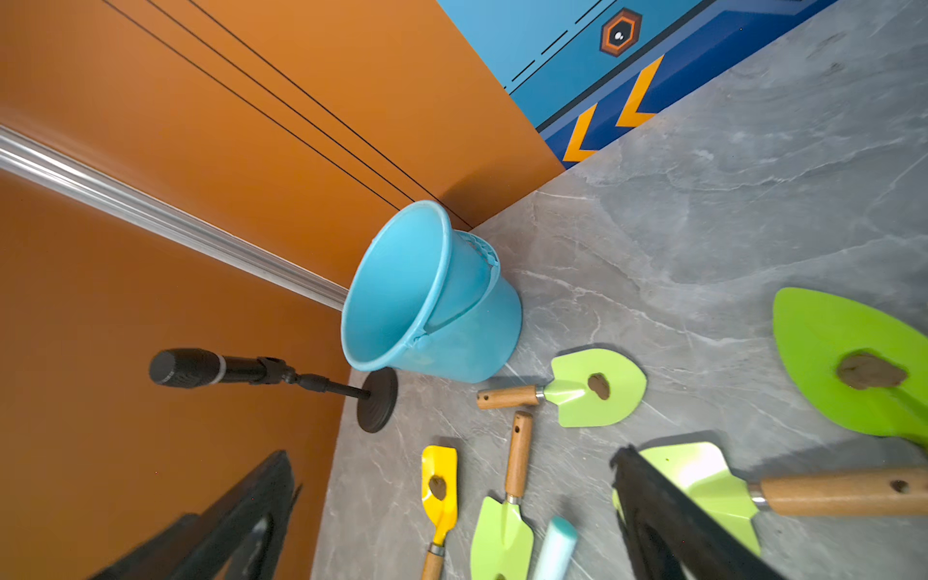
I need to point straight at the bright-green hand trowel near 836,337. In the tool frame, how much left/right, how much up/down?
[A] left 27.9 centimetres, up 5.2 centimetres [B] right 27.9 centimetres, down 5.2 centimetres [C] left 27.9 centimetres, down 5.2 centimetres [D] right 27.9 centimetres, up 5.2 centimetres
B

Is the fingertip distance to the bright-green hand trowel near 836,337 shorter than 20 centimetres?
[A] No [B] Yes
A

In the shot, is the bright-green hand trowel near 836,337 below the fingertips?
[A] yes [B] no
B

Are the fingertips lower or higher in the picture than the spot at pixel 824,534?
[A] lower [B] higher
B

